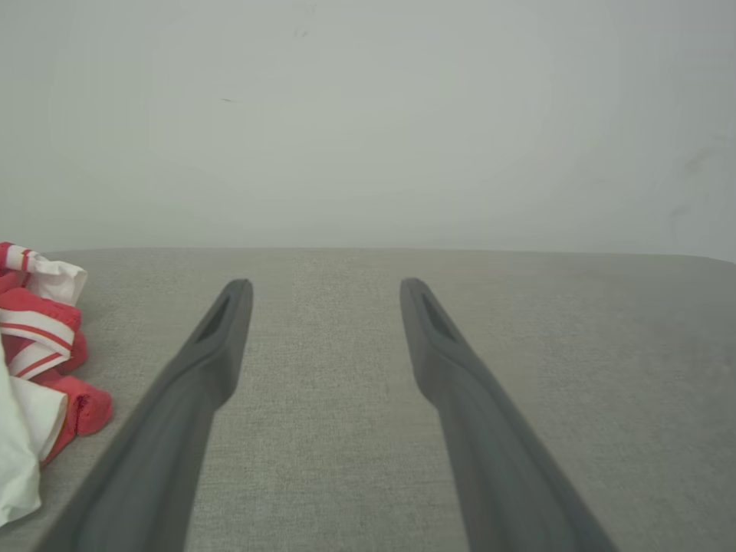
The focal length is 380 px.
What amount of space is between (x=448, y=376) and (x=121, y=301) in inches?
14.16

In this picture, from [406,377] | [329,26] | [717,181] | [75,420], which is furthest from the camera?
[717,181]

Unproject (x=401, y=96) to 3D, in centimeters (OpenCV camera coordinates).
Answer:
(5.0, -27.5, 57.0)

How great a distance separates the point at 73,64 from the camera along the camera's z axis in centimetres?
46.9

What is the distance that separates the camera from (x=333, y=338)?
0.317m

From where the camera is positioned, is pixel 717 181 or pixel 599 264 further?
pixel 717 181

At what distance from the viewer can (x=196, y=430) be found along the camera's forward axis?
0.068 m

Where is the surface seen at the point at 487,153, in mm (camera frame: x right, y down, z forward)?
(198, -206, 639)

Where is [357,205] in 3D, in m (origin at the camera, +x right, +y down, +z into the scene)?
(-0.019, -0.122, 0.642)

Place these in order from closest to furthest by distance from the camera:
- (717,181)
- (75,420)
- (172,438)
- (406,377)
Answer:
(172,438) < (75,420) < (406,377) < (717,181)

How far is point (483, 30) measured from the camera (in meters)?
0.547

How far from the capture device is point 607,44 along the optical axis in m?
0.588

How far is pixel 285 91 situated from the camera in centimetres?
53.7

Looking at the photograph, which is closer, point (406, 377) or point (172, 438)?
point (172, 438)

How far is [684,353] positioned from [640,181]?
48.9 cm

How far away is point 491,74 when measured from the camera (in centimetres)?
57.9

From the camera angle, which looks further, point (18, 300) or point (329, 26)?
point (329, 26)

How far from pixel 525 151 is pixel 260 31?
461 millimetres

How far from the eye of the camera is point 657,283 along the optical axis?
0.484m

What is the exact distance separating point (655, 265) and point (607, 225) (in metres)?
0.239

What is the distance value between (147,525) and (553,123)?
735mm

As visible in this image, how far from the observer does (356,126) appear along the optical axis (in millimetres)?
579

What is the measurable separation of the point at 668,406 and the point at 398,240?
0.456 metres
